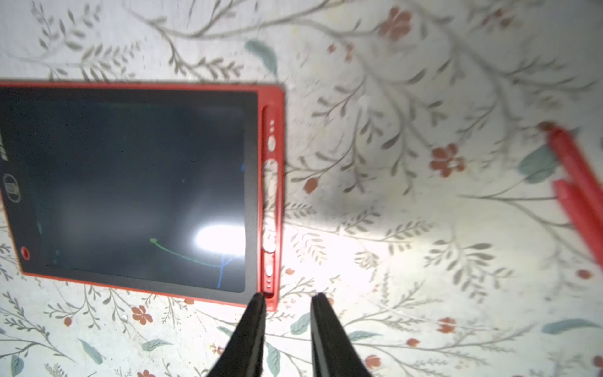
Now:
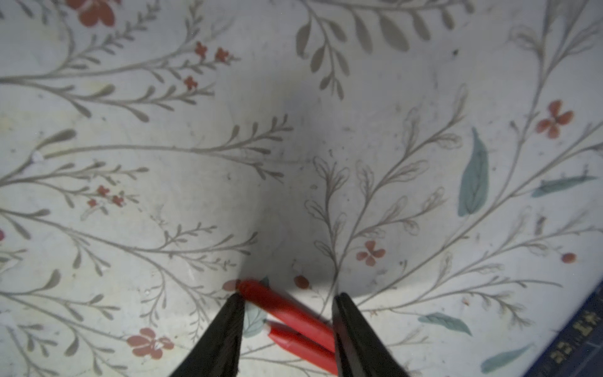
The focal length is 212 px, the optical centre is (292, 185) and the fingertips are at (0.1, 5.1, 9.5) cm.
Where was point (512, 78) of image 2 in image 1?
out of view
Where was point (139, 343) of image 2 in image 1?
[441, 155]
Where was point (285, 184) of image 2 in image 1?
out of view
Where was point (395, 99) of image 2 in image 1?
out of view
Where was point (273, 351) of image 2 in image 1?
[543, 205]
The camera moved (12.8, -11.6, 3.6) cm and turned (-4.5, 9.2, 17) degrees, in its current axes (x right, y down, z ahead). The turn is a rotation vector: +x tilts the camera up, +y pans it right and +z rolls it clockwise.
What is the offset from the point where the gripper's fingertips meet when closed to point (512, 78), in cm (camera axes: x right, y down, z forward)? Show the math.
Match in image 1: out of view, so can't triangulate
Depth by eye ~ 7.8 cm
Right of the camera ~ 8.2 cm
Down from the camera ~ -3.7 cm
Offset = (right, down, depth) - fingertips = (8.2, -3.7, 7.8) - (0.1, 5.1, 9.5) = (8.1, -8.8, -1.7) cm
Between the fingers? no
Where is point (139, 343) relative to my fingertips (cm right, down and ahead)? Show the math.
Match in image 1: (441, 155)
Lens distortion: small
With the camera's turn undone = (441, 155) rotated by (4.5, -9.2, -17) degrees = (382, 107)
Parallax in x = 382 - 139 = 243 px
Pixels from centre = 382 - 292 = 90 px
Depth = (focal length * move right - pixels from centre * move ahead) / parallax = (212 * 12.8 - 90 * 3.6) / 243 = (2713.6 - 324) / 243 = 2389.6 / 243 = 9.8 cm
Right of the camera ~ -7.1 cm
Down from the camera ~ 6.9 cm
Offset = (right, down, depth) - fingertips = (-7.1, 6.9, 9.8) - (0.1, 5.1, 9.5) = (-7.2, 1.8, 0.3) cm
Between the fingers? no
